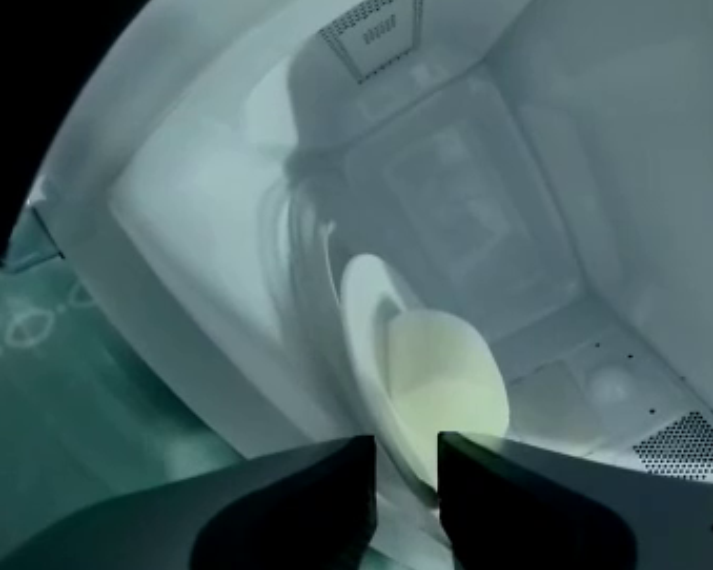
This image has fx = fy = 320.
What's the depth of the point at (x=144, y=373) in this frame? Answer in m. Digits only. 0.107
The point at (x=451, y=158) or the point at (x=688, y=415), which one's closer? point at (x=688, y=415)
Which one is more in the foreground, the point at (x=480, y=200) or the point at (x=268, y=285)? point at (x=268, y=285)
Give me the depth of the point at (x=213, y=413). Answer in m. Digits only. 0.099
